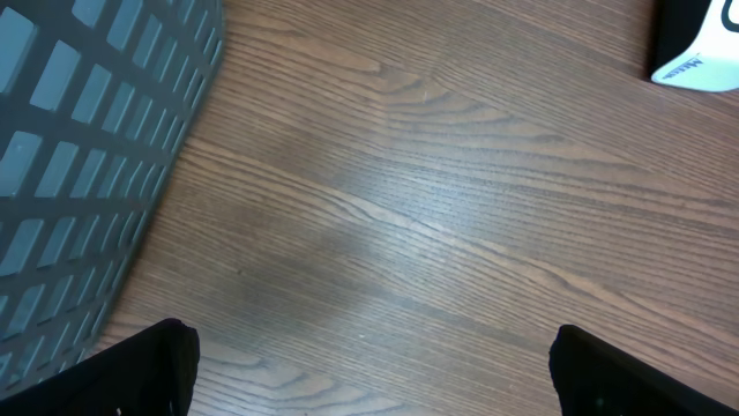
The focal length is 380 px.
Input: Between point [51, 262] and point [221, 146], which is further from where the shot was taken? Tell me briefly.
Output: Point [221, 146], by depth.
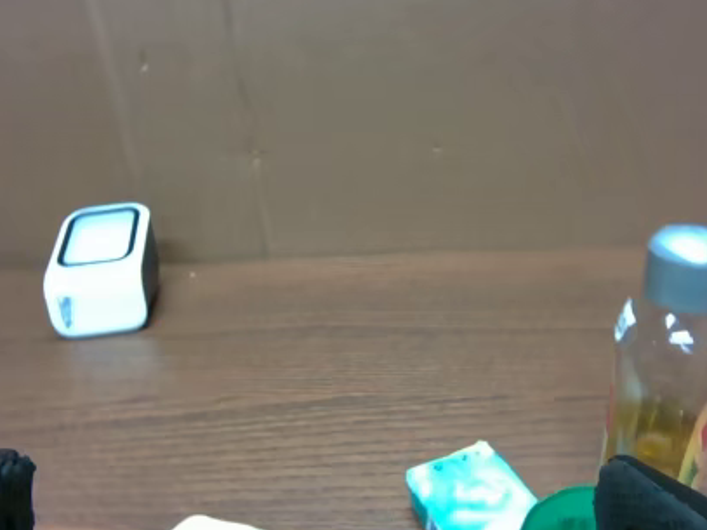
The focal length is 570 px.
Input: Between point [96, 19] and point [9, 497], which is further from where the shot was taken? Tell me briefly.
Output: Point [96, 19], by depth.
